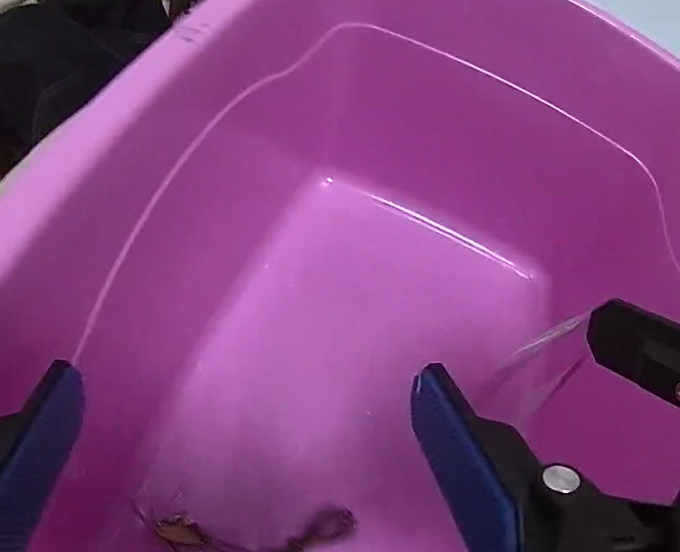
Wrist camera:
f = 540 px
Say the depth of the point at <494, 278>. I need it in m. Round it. It's roughly 0.36 m from the lens.
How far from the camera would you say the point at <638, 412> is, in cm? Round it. Maybe 22 cm.
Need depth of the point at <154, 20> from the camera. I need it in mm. It's 658 mm away.
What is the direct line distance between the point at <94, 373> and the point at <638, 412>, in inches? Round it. Best guess: 9 in.
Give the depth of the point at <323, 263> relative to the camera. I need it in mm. The depth is 335 mm.
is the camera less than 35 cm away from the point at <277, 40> yes
